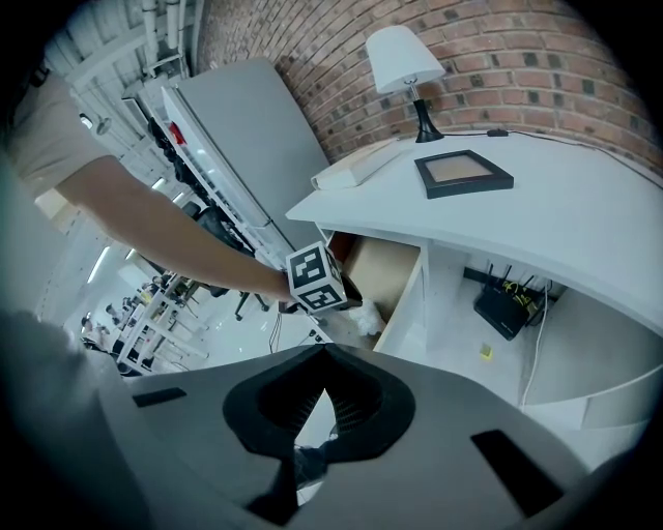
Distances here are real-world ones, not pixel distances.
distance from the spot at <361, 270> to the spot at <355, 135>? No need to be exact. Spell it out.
seven hundred four millimetres
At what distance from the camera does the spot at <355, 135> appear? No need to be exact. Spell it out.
six hundred sixty-one millimetres
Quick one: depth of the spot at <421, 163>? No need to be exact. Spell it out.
two hundred twenty-nine millimetres
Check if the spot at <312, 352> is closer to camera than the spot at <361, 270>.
yes
